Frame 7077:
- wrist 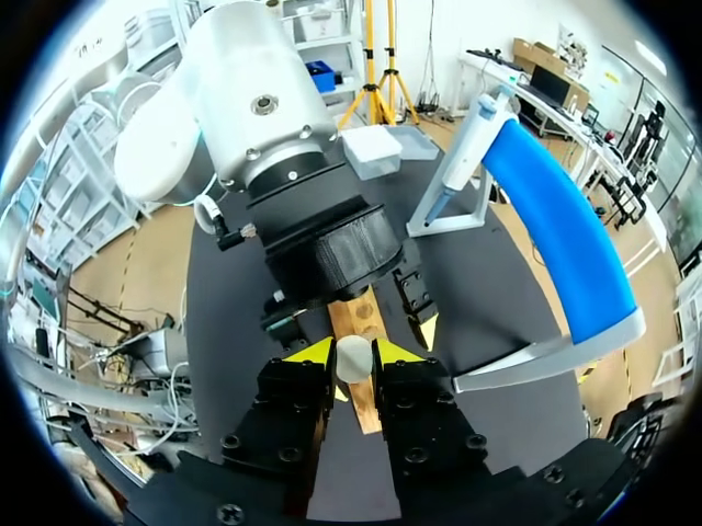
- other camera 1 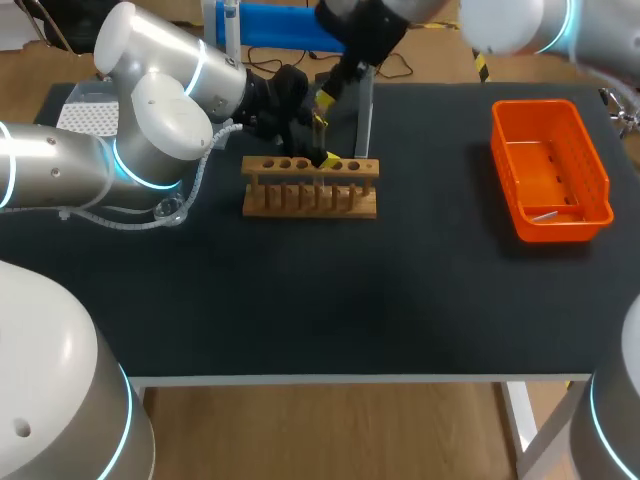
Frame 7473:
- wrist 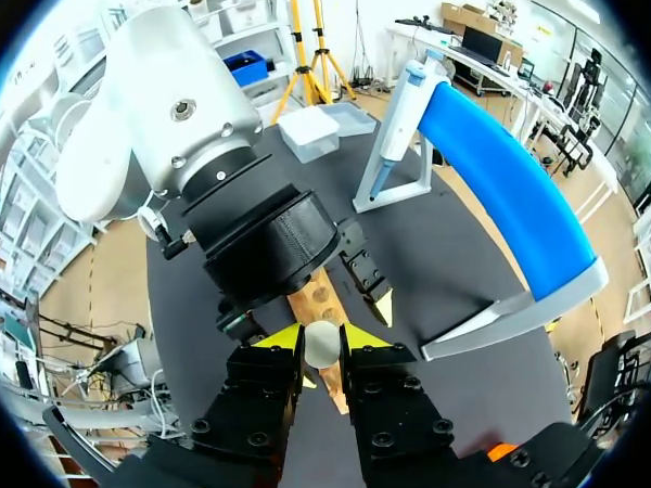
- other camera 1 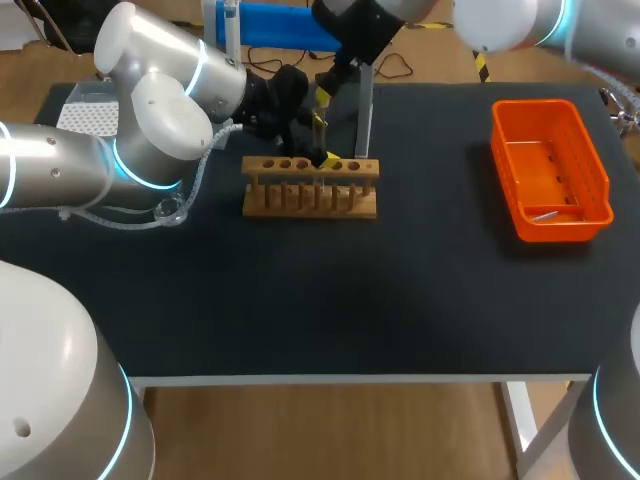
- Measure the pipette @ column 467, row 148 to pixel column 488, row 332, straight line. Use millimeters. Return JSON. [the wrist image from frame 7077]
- {"estimate_mm": 281}
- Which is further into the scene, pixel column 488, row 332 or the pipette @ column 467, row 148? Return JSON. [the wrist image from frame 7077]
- {"estimate": "pixel column 488, row 332"}
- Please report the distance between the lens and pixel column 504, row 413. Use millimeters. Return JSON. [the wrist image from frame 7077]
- {"estimate_mm": 244}
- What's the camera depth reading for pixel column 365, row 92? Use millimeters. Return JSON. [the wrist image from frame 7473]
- {"estimate_mm": 2041}
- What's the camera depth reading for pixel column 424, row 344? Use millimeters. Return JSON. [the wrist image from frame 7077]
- {"estimate_mm": 195}
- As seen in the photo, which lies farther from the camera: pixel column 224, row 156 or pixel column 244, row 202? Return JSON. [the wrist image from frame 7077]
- {"estimate": "pixel column 244, row 202"}
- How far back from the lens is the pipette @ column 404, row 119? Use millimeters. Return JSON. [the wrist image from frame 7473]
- {"estimate_mm": 210}
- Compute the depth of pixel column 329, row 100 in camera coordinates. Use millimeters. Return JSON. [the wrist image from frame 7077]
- {"estimate_mm": 1779}
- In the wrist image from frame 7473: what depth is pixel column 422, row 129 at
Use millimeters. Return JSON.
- {"estimate_mm": 219}
